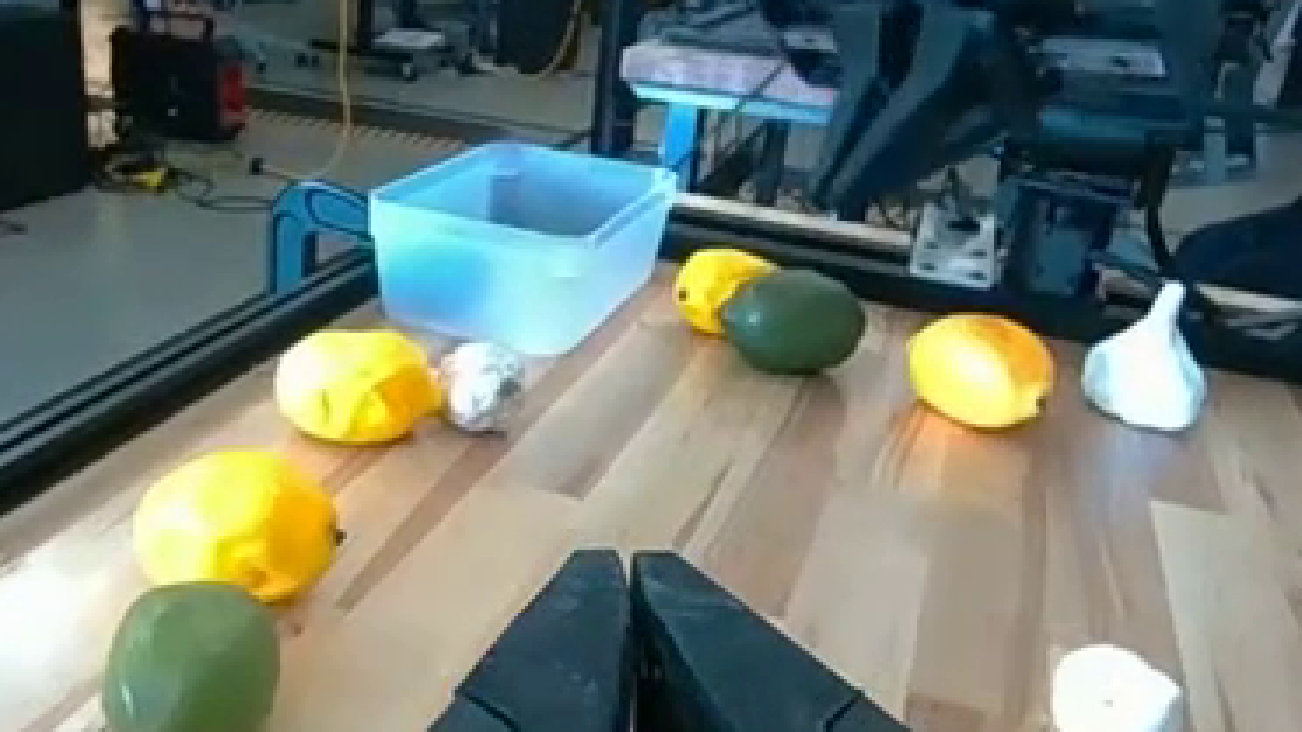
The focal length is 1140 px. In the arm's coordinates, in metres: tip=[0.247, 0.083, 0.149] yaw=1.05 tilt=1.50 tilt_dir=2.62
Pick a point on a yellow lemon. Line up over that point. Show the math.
Yellow lemon: at (232, 520)
Where the gripper would land: below the image
Gap right in the image: about -0.097 m
Gap up in the image: about 0.216 m
Image right, in the arm's axes = (cos(yaw), sin(yaw)) = (cos(1.05), sin(1.05)) = (0.498, 0.867)
Image up, in the arm's axes = (-sin(yaw), cos(yaw)) = (-0.867, 0.498)
Move = gap right * image right + gap up * image up = -0.097 * (0.498, 0.867) + 0.216 * (-0.867, 0.498) = (-0.236, 0.023) m
Goal = tip + move = (0.247, 0.083) + (-0.236, 0.023) = (0.011, 0.106) m
Distance to move = sqrt((-0.236)^2 + 0.023^2) = 0.237 m
Lined up before the move (within 0.02 m)? 0.237 >= 0.02, so no
